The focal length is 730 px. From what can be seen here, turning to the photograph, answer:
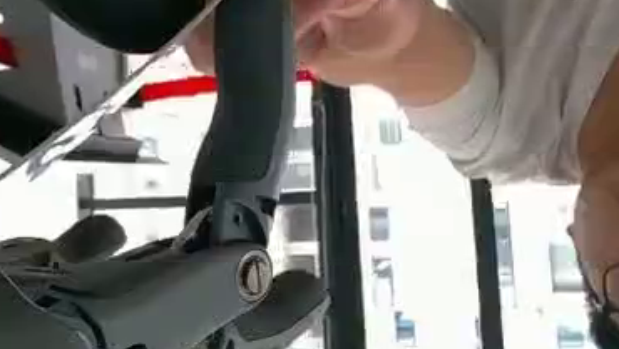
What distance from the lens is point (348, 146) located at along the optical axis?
3345 millimetres

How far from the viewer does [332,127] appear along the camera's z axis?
3.378 meters

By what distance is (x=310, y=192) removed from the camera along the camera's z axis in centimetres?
341.2

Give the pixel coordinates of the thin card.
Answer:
(159,62)

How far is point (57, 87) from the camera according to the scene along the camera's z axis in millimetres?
1133
